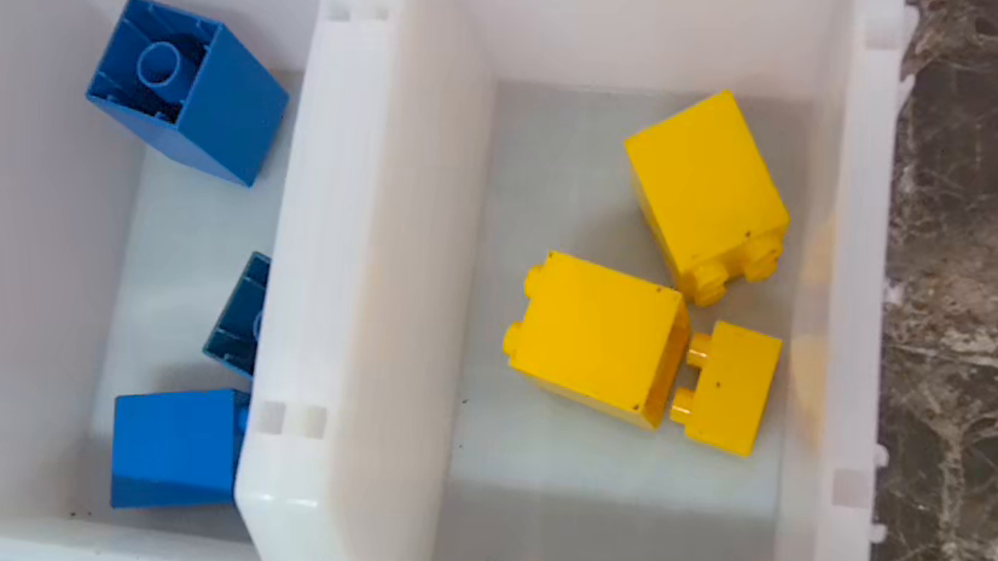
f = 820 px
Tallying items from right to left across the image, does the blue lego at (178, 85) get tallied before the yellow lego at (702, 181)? no
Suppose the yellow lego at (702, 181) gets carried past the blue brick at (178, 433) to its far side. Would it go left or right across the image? left
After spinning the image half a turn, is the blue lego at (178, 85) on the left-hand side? no
